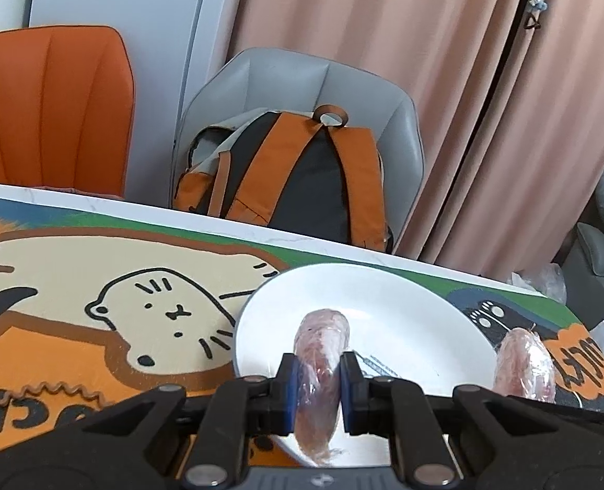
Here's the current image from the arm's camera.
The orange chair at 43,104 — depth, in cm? about 72.5cm
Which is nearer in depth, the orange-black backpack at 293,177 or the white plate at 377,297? the white plate
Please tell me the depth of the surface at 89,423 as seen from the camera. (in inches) about 2.8in
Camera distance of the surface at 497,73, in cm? about 130.7cm
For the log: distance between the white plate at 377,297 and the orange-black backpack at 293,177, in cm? about 35.8cm
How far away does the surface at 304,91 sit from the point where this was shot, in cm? about 75.6cm
